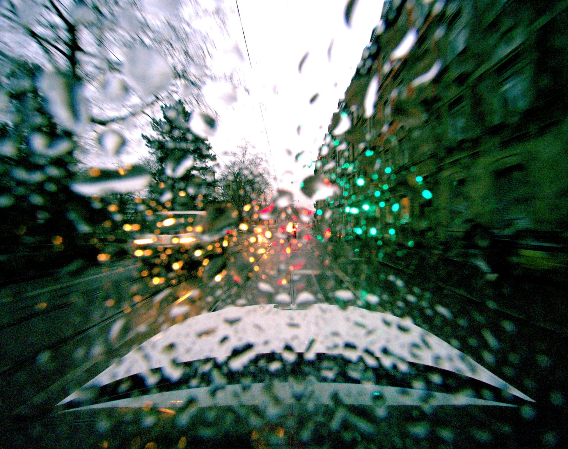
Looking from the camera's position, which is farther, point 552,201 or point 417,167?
point 417,167

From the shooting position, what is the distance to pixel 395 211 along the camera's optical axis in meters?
11.8

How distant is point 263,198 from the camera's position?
170ft

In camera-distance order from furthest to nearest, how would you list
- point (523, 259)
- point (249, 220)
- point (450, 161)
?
point (249, 220) → point (450, 161) → point (523, 259)

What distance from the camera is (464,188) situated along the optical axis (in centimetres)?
838

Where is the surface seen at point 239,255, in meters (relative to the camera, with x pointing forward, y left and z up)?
(10.35, 2.38, -1.57)

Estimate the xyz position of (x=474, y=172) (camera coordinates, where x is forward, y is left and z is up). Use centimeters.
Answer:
(769, -674, 182)

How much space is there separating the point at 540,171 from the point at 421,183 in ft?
16.7

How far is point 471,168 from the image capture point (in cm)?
777

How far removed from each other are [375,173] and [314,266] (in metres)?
12.1

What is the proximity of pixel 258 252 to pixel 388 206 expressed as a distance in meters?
7.77

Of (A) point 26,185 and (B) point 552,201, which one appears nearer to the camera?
(B) point 552,201

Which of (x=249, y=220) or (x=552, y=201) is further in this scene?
(x=249, y=220)

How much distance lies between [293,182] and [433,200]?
1136 inches

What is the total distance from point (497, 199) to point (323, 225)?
3302cm

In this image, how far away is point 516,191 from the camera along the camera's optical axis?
6.43 metres

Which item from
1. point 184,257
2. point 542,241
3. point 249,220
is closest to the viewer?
point 542,241

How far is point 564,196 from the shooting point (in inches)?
202

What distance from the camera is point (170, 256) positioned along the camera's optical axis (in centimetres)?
734

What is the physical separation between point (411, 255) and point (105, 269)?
10.1 meters

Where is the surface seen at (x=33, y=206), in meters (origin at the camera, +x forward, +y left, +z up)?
(21.01, 25.17, 1.62)

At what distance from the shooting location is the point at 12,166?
19.0 m

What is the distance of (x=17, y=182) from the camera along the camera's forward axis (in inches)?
841
